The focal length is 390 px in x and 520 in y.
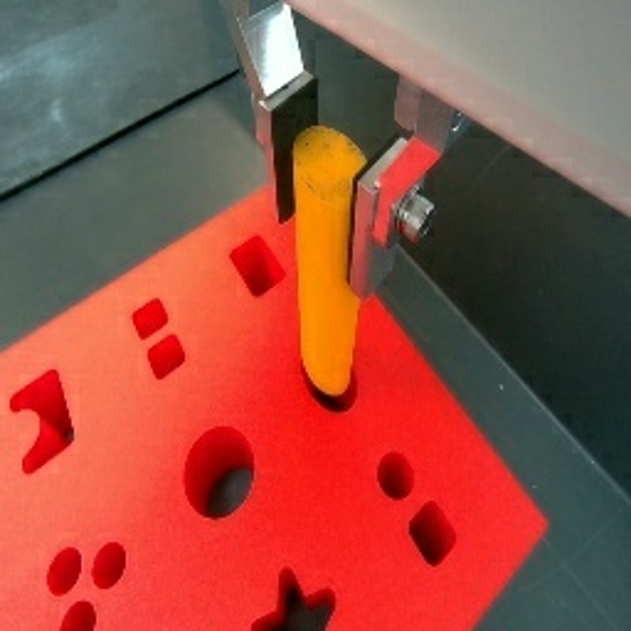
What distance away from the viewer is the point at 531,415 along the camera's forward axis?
252 mm

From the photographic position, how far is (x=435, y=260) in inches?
11.64

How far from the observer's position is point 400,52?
7.3 cm

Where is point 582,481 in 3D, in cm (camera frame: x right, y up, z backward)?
(16.8, -7.7, -23.3)

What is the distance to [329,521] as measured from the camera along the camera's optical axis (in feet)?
0.592

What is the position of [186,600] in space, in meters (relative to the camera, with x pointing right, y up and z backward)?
(-0.053, -0.093, -0.167)

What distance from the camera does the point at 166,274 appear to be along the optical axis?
0.807 ft

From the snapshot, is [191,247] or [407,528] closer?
[407,528]

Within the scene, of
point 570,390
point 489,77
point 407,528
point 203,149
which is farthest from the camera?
point 203,149

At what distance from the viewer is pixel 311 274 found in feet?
0.493

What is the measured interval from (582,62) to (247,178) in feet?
1.076

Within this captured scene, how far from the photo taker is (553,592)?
0.208 metres

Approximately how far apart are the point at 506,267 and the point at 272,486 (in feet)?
0.608

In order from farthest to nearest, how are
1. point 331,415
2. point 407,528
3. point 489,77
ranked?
point 331,415, point 407,528, point 489,77

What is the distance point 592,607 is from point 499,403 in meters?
0.093

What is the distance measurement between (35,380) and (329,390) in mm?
165

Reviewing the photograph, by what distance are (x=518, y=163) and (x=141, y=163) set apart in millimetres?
326

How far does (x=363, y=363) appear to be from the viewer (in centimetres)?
21.6

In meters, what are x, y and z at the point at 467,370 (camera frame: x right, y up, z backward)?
(0.111, -0.029, -0.267)

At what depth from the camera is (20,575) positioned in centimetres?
17.2

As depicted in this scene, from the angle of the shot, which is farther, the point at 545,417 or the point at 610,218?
the point at 545,417

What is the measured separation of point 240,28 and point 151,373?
14.9 cm

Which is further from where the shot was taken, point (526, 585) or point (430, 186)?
point (430, 186)
